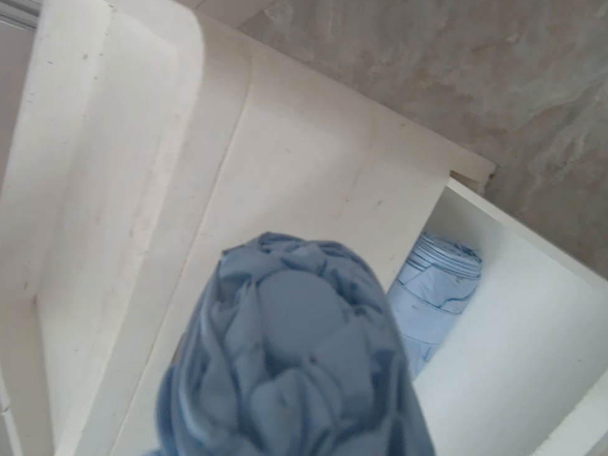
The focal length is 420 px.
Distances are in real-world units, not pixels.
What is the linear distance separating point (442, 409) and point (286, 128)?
0.852ft

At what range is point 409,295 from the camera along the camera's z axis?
0.292 m

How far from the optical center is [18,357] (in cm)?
30.3

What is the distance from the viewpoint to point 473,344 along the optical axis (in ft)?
1.063

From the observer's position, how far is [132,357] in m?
0.190

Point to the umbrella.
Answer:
(293, 394)

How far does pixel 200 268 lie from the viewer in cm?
18.4

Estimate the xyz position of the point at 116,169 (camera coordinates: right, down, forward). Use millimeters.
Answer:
(-108, -31, 231)

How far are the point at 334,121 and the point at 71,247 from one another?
20.7 centimetres

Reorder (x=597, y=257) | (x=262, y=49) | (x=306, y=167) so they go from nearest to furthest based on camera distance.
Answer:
(x=262, y=49)
(x=306, y=167)
(x=597, y=257)

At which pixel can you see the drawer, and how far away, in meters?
(597, 426), 0.202 meters

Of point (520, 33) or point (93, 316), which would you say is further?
point (520, 33)

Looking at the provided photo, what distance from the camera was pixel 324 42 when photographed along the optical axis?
0.474 m

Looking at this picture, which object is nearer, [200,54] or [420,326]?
[200,54]

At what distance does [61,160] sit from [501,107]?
1.096 feet

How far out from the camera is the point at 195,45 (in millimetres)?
147

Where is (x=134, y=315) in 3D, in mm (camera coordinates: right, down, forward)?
(-75, 36, 180)

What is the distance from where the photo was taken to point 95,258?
9.57 inches

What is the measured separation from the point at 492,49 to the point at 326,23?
0.209m
